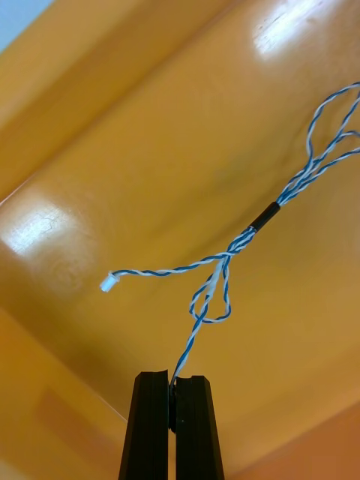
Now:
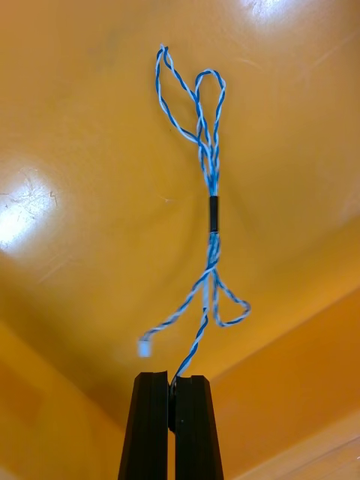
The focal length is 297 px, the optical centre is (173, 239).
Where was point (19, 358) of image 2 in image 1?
[119, 431]
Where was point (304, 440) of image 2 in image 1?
out of view
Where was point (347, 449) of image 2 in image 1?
out of view
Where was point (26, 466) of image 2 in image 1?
out of view
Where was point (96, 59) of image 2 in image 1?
[219, 178]
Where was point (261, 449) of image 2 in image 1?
out of view
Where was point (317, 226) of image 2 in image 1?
out of view
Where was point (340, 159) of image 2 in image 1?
out of view
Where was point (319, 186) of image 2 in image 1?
out of view
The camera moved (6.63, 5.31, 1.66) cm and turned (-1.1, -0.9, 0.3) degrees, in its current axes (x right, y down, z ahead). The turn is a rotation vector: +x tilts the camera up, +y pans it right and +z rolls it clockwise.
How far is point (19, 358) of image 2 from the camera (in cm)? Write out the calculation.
Same point in image 1: (119, 431)
Lens distortion: small
Corrected for the turn = (119, 431) rotated by (1.1, 0.9, -0.3) degrees = (125, 423)
Shift in x = 125 - 19 = 106 px
Pixels from centre = 125 - 173 = -48 px
Depth = (focal length * move right - pixels from centre * move ahead) / shift = (297 * 6.63 - (-48) * 1.66) / 106 = (1969.11 - (-79.68)) / 106 = 2048.79 / 106 = 19.3 cm
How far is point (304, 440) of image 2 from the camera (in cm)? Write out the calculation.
Same point in image 1: out of view, so can't triangulate
Depth by eye ~ 14.8 cm
